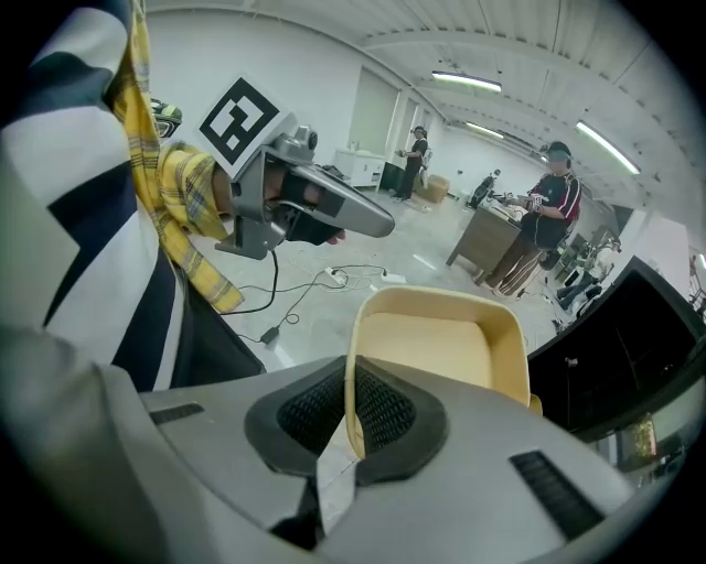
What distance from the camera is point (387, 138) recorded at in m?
3.08

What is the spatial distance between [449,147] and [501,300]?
5.43m

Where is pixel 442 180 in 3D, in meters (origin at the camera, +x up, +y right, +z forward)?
(2.671, 2.349, 3.746)

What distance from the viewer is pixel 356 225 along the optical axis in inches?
5.60

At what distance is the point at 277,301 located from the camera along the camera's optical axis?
3.285 ft

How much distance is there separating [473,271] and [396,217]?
4.380 feet

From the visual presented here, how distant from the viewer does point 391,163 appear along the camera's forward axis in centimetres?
303.6

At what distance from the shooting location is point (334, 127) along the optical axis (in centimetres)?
216.9

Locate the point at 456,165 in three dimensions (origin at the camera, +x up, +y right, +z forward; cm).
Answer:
(375.3, 332.0, 432.5)

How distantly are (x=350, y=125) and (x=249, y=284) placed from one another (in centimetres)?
312.9

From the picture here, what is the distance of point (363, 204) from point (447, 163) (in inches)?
257.23

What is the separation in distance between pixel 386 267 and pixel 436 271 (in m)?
0.57

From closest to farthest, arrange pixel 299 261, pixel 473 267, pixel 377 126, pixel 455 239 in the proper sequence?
1. pixel 299 261
2. pixel 473 267
3. pixel 455 239
4. pixel 377 126

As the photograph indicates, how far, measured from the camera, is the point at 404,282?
1364mm

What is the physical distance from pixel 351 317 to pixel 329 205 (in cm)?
94.8

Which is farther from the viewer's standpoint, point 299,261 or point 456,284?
point 456,284

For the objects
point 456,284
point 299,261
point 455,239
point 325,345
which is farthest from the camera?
point 455,239

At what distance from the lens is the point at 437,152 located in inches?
174.03

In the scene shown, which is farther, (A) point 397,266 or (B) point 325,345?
(A) point 397,266

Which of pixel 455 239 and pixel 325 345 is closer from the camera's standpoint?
pixel 325 345

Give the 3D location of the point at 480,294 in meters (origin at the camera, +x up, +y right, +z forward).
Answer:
(-0.151, 1.313, 1.499)

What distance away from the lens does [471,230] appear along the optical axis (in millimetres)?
1422

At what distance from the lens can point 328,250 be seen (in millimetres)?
1462
